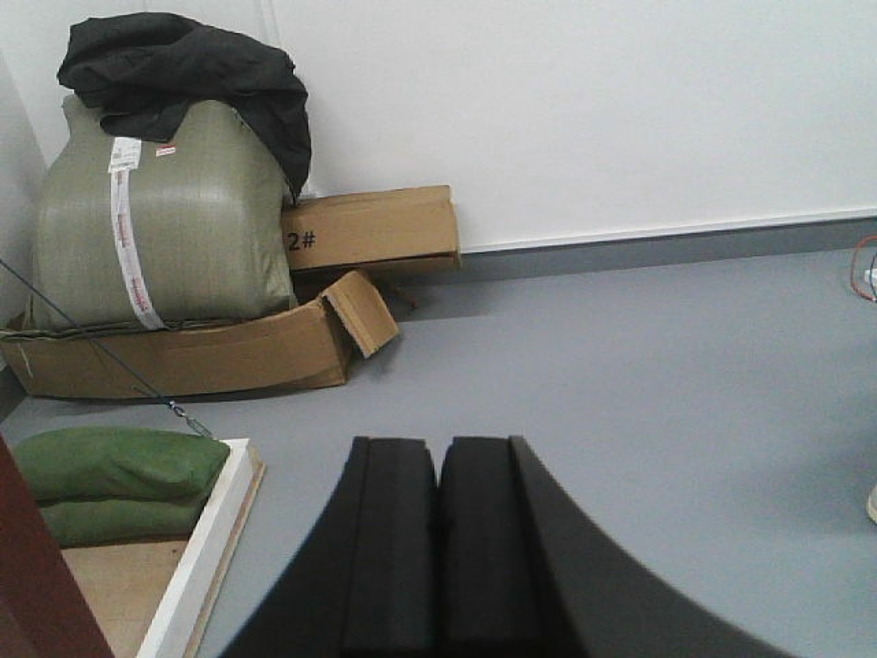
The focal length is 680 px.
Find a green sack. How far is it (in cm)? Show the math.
Location: (77, 462)
Edge pixels: (120, 427), (121, 496)
Apparent span = √((121 − 120)² + (496 − 427)²) = 69 px
Physical span ≈ 14.4 cm
Depth = focal length × physical span / apparent span = 680 × 14.4 / 69 = 141.9 cm
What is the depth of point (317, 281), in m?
1.920
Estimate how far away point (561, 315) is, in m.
1.989
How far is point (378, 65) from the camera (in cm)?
193.9
